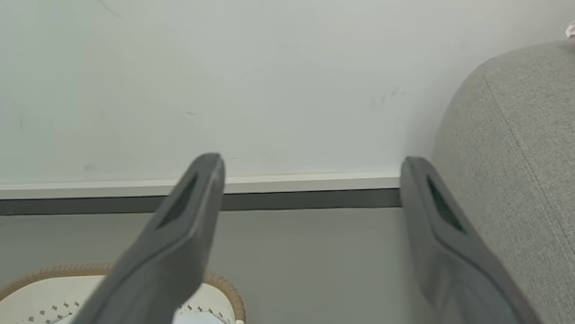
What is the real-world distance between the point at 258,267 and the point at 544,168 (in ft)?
1.579

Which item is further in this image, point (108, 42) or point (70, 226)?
point (70, 226)

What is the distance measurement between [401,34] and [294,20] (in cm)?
14.2

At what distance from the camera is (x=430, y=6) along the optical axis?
545mm

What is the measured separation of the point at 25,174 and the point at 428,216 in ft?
2.842

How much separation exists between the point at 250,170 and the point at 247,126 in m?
0.086

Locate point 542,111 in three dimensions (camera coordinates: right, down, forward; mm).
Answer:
(199, -40, 335)

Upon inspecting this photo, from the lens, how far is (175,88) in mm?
663

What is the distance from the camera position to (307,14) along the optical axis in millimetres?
571

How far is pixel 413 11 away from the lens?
55.2cm

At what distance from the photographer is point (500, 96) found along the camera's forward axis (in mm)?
381

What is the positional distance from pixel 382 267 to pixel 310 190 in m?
0.170

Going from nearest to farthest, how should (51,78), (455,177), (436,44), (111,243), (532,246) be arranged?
1. (532,246)
2. (455,177)
3. (436,44)
4. (51,78)
5. (111,243)

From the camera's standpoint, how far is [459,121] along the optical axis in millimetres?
425

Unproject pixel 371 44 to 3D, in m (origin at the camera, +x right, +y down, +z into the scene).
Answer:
(0.111, -0.157, 0.586)

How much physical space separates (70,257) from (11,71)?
30.7cm

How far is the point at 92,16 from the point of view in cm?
60.9

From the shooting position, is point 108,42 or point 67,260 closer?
point 108,42

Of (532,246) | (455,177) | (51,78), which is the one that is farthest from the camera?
(51,78)

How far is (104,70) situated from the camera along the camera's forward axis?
659mm

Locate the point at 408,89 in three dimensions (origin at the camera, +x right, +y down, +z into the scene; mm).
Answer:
(170, -103, 619)

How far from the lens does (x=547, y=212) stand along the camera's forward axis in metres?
0.274
